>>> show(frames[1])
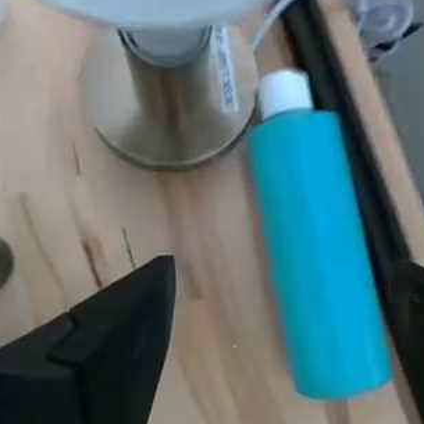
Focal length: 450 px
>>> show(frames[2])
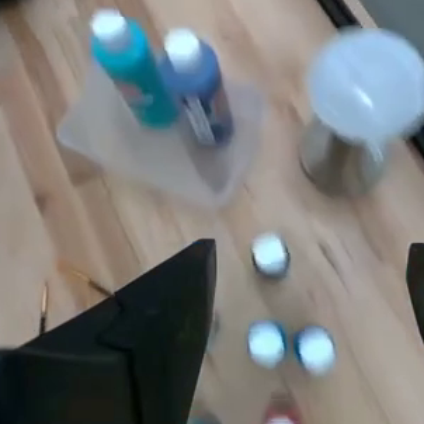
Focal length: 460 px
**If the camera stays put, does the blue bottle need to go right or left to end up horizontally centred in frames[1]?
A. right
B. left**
B

